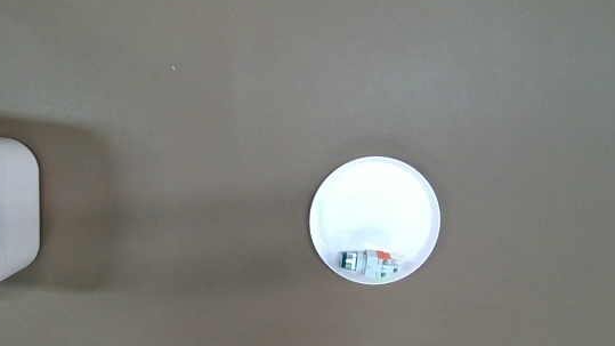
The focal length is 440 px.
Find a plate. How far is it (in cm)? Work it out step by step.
Location: (374, 203)
Edges: (309, 220), (439, 220)
Apparent span = 439 - 309 = 130 px
Actual span ≈ 18.4 cm
Depth = focal length * actual span / apparent span = 440 * 18.4 / 130 = 62.3 cm
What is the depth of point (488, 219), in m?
0.635
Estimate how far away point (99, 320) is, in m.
0.685
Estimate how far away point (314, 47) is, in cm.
60.4
